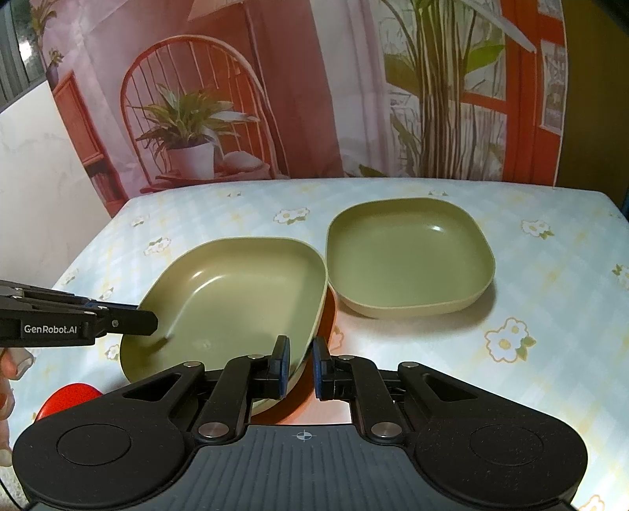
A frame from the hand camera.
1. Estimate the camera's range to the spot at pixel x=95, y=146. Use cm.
65.6 cm.
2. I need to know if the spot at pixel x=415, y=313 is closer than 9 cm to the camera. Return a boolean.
False
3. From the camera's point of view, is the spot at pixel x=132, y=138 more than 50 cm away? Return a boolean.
True
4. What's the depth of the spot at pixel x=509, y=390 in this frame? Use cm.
15.9 cm.
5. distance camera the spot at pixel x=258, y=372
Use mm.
96 mm.
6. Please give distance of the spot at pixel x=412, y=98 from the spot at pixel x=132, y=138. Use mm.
647 mm.
